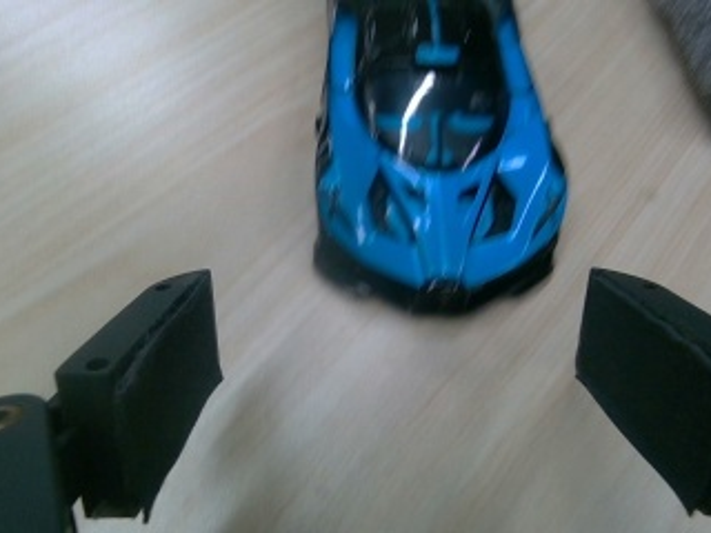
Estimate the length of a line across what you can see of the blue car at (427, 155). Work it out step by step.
Physical size ≈ 6.7 cm
Edge pixels: (316, 155), (558, 155)
Size in the image = 558 - 316 = 242 px
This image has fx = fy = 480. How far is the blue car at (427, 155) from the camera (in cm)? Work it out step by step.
Distance = focal length * physical size / size in the image = 480 * 6.7 / 242 = 13.3 cm
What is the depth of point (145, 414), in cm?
6.8
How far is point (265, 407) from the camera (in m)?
0.122
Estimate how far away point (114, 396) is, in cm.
6.2
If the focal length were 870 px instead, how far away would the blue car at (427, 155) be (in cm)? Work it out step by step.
Distance = focal length * physical size / size in the image = 870 * 6.7 / 242 = 24.1 cm
